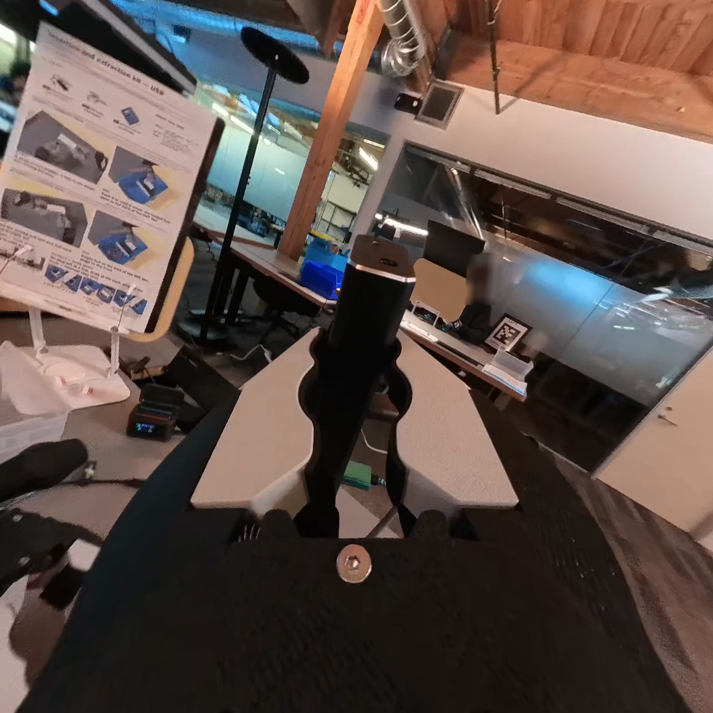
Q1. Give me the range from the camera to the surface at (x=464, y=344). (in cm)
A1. approx. 202.8 centimeters

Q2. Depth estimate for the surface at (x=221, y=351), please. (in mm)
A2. approx. 2322 millimeters

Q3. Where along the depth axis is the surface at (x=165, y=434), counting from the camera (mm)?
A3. approx. 585 millimeters

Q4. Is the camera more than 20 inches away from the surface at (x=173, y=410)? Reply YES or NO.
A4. YES

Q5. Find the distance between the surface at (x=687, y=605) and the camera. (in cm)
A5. approx. 200.5 centimeters

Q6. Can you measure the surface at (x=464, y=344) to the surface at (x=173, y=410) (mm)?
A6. approx. 1807 millimeters

